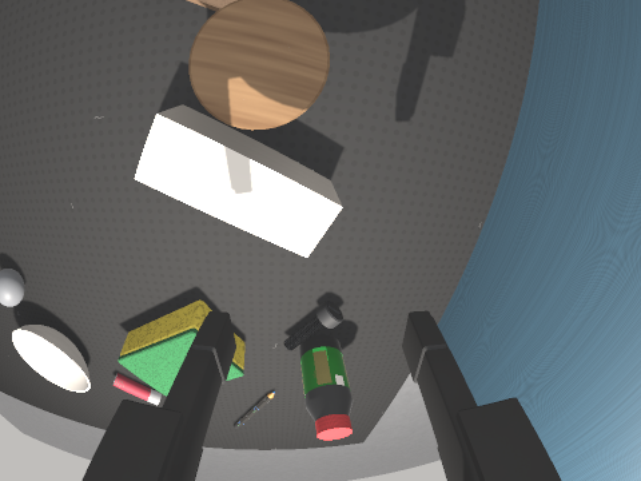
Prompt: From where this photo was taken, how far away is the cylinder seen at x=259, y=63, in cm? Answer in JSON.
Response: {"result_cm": 9.6}

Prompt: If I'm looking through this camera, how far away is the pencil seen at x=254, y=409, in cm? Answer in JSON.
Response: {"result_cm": 33.5}

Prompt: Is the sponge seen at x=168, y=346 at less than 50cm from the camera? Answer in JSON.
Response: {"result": true}

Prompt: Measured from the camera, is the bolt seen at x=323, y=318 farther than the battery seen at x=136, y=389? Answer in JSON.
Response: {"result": false}

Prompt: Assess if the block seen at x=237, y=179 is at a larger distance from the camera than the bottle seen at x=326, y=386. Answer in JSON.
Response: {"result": false}

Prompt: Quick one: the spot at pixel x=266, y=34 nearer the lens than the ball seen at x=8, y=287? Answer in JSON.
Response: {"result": true}

